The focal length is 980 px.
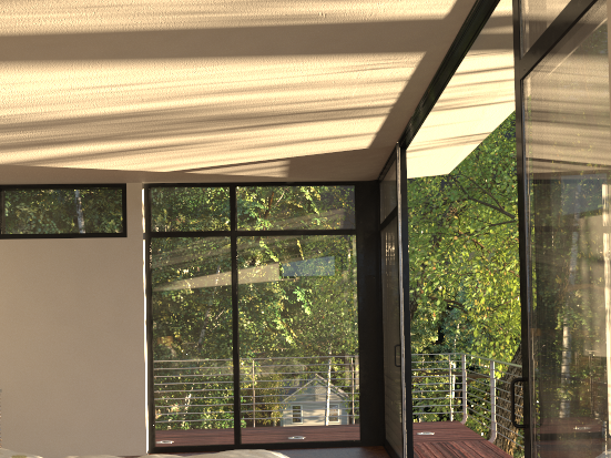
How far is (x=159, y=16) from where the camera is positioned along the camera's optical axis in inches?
141

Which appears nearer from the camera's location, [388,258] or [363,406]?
[388,258]

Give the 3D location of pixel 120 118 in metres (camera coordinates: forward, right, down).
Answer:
(5.04, -0.92, -0.55)

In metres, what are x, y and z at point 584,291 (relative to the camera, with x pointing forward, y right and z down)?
(2.52, 0.73, 0.16)

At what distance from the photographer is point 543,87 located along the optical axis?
116 inches

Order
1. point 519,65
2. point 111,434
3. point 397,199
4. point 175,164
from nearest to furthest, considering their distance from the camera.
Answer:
point 519,65, point 175,164, point 397,199, point 111,434

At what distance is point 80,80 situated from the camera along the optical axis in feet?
13.9

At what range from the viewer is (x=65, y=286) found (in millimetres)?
9053

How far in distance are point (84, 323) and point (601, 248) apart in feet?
23.7

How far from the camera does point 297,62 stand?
452cm

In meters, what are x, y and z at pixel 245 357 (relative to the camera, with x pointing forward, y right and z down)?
(9.11, -0.55, 1.19)

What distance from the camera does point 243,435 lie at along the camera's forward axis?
29.7 ft

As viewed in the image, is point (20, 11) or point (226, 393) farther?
point (226, 393)

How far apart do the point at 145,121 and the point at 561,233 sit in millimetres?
2968

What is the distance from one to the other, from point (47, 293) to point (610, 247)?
7423 mm

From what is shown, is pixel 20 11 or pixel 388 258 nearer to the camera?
pixel 20 11

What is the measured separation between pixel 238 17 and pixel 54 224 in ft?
19.3

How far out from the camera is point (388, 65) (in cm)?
486

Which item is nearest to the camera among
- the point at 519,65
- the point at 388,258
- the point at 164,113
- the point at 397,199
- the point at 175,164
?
the point at 519,65

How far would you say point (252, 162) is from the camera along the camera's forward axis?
7077 mm

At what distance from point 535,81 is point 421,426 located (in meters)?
7.84

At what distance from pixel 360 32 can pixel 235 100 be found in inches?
41.9

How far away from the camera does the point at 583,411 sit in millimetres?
2528
